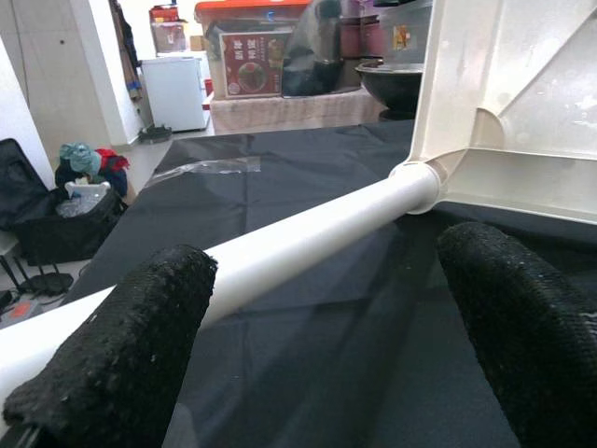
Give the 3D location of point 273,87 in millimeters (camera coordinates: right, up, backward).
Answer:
(-88, 418, -1160)

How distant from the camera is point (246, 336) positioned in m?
0.246

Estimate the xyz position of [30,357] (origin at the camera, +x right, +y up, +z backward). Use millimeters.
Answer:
(-89, -44, -123)

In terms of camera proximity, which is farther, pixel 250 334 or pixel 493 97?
pixel 493 97

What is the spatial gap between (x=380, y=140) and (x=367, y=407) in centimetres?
52.7

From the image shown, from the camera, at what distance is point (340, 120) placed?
46.82 inches

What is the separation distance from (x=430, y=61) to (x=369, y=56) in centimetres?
89.3

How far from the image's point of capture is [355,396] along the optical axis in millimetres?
201

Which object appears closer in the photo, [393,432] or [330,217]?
[393,432]

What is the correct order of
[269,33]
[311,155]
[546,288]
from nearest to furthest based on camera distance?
[546,288], [311,155], [269,33]

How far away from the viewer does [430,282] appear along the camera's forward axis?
0.940 ft

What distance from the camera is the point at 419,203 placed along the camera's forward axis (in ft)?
1.138

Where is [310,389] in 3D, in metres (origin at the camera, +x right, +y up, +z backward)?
(0.004, -0.092, -0.207)

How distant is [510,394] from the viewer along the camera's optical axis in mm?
74

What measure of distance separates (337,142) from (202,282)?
1.933ft

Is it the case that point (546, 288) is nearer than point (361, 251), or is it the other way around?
point (546, 288)

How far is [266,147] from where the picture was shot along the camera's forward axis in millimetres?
644

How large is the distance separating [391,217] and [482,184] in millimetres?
125

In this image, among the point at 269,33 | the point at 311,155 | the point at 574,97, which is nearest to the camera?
the point at 574,97

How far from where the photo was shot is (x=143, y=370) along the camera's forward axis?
64 millimetres

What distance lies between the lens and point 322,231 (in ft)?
0.780

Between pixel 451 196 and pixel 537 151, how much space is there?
84 millimetres

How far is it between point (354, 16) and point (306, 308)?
3.735 ft
